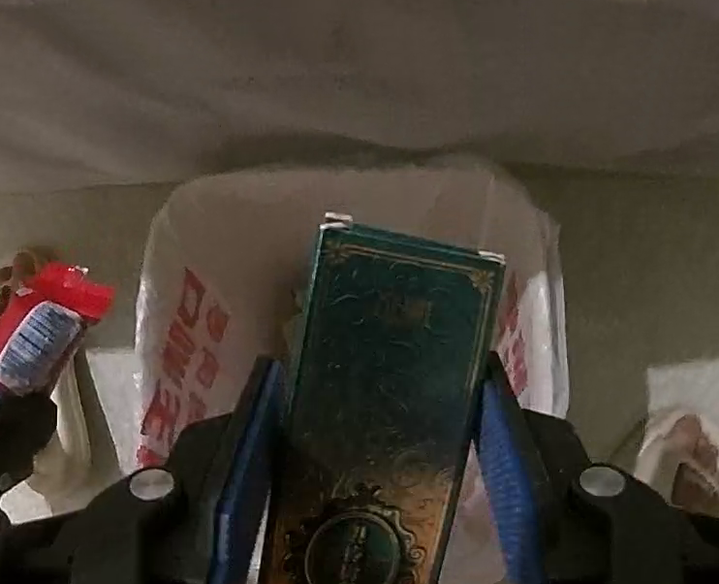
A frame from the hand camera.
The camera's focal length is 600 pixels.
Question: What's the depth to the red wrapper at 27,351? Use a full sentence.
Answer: The red wrapper at 27,351 appears at a camera distance of 6.0 inches.

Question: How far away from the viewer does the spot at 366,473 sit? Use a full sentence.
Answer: The range from the camera to the spot at 366,473 is 4.2 inches.

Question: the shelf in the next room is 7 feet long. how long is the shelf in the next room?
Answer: the shelf in the next room is 7 feet long.

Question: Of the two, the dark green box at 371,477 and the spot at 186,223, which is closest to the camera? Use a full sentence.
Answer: Depth-wise, of the dark green box at 371,477 and the spot at 186,223, the nearer is the dark green box at 371,477.

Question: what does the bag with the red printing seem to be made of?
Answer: thin white plastic

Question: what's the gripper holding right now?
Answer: it's holding a dark green box with ornate gold-coloured decoration.

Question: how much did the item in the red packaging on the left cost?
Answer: i can't tell its price from the photo.

